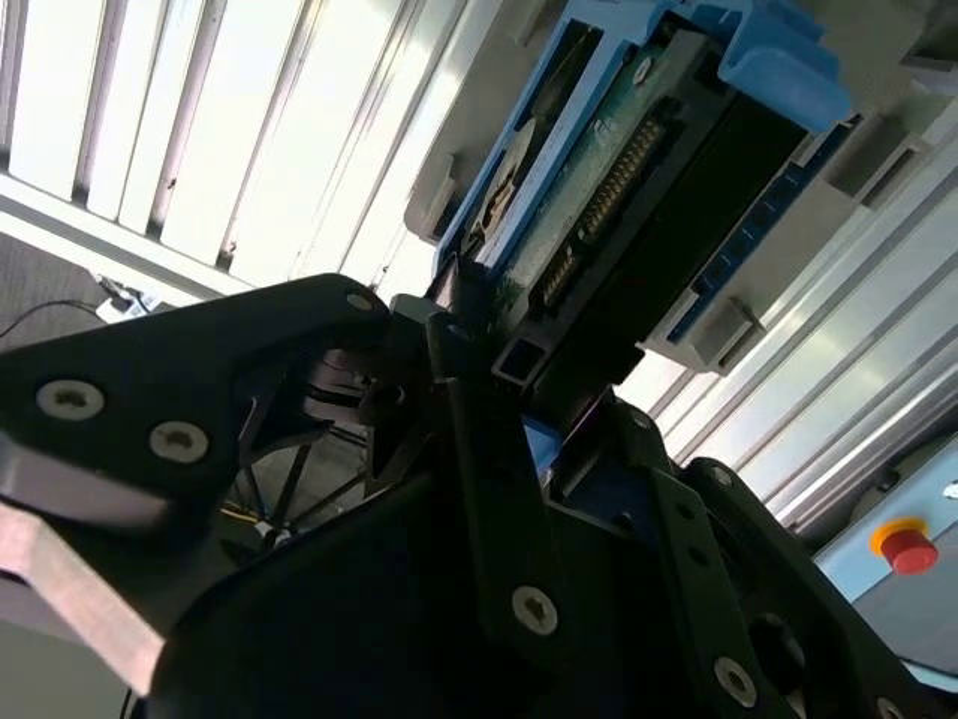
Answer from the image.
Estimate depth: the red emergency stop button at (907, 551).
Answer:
373 millimeters
